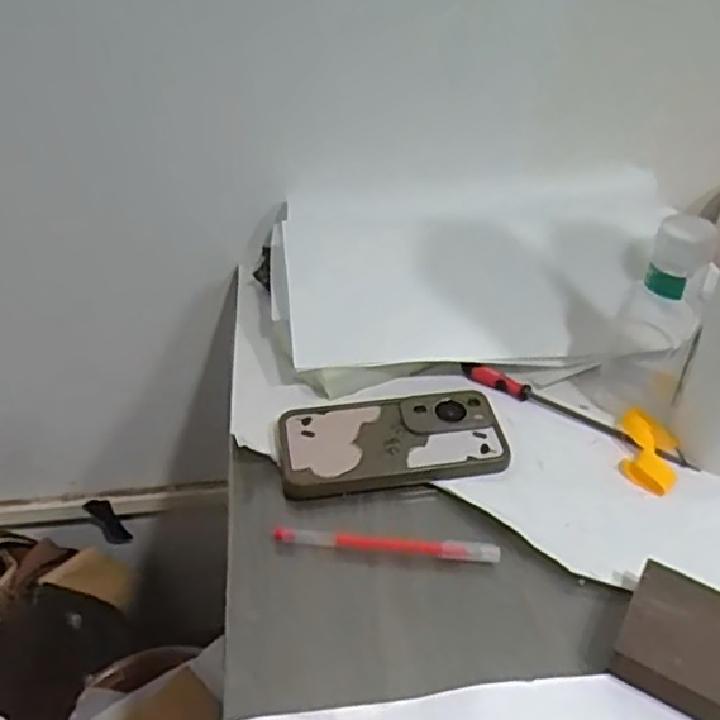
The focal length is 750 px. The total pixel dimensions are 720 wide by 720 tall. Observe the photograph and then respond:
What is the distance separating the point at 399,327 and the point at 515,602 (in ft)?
1.181

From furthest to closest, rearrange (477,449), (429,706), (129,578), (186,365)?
(129,578) → (186,365) → (477,449) → (429,706)

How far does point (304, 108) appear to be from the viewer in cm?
48.5

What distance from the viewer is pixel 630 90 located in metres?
0.664

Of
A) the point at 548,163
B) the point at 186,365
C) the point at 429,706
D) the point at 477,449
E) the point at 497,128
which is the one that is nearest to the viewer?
the point at 429,706

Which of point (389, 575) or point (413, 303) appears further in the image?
point (413, 303)

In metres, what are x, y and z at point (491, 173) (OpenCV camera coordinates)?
(0.120, -0.170, 0.671)

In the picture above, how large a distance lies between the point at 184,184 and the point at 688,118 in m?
0.498

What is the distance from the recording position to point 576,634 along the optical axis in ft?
1.457

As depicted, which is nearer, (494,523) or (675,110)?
(494,523)

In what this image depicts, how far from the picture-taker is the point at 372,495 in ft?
1.724

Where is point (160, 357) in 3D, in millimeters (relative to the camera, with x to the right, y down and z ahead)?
(-198, -3, 754)

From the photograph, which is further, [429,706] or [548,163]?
[548,163]

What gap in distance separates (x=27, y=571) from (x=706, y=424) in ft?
2.388

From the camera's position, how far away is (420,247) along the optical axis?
0.705 meters

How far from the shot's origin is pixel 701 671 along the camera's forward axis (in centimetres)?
39.5

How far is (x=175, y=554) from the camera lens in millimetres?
974

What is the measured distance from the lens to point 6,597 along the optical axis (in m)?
0.814

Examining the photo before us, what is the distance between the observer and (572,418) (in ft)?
1.919

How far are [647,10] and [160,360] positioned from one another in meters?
0.548

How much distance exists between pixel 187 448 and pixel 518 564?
20.53 inches

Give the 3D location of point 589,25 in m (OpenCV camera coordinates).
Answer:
(0.183, -0.267, 0.580)

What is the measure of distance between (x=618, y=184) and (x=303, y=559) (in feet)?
1.584
